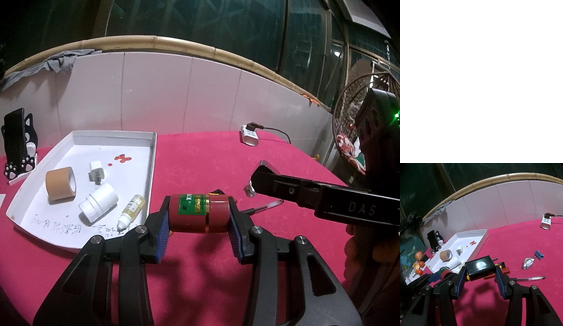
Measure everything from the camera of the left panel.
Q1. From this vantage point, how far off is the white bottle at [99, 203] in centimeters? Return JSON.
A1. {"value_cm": 17.5}

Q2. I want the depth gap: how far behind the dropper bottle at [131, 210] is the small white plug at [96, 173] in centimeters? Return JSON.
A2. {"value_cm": 4.3}

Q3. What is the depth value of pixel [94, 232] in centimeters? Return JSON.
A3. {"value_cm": 16.3}

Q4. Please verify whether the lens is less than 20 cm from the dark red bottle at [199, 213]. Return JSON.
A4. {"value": true}

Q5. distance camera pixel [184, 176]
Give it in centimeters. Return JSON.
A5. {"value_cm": 31.1}

